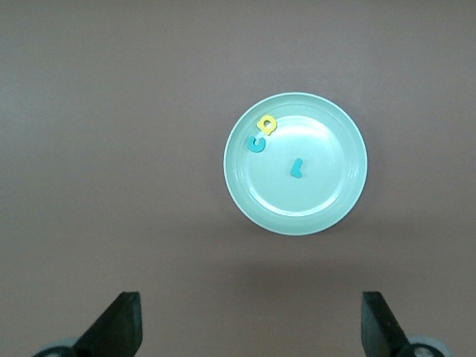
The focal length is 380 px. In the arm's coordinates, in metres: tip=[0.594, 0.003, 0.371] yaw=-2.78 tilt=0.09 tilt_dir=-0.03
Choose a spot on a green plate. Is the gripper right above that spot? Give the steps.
Green plate: at (340, 203)
Going straight down, the gripper lands at: (292, 188)
Error right in the image ≈ 0.067 m
Error up in the image ≈ -0.021 m
Image right, in the arm's axes = (cos(yaw), sin(yaw)) = (cos(-2.78), sin(-2.78)) = (-0.935, -0.354)
Image up, in the arm's axes = (-sin(yaw), cos(yaw)) = (0.354, -0.935)
Move = error right · image right + error up · image up = 0.067 · (-0.935, -0.354) + (-0.021) · (0.354, -0.935) = (-0.070, -0.004) m
Goal = tip + move = (0.594, 0.003) + (-0.070, -0.004) = (0.524, -0.001) m
Length of the move = √((-0.070)² + (-0.004)²) = 0.070 m
Lined up (within 0.02 m)? 0.070 ≥ 0.02, so no
